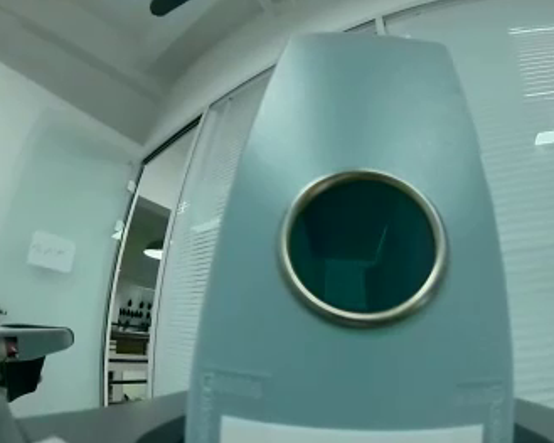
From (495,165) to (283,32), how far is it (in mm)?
1452

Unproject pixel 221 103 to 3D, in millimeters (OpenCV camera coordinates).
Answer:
(-344, -690, 1502)

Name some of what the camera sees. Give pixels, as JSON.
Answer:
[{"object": "folder", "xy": [354, 334]}]

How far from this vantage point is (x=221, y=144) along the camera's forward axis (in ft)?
4.239

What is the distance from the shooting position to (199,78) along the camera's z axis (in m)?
1.930

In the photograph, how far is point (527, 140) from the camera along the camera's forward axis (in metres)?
0.401

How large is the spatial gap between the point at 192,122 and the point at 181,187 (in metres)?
0.552

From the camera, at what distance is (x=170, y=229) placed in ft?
4.092

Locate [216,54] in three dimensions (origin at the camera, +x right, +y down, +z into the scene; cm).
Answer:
(-53.8, -133.3, 196.2)

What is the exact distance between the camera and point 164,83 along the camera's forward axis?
7.851 feet

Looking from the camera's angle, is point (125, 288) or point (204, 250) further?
point (125, 288)

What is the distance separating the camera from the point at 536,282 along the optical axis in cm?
30.9

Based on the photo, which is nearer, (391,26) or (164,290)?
(391,26)

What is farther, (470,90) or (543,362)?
(470,90)

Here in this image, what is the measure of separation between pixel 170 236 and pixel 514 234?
4.269ft

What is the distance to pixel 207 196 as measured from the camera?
1.167 meters

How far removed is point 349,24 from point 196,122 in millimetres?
1057

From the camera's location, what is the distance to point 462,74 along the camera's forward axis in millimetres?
576
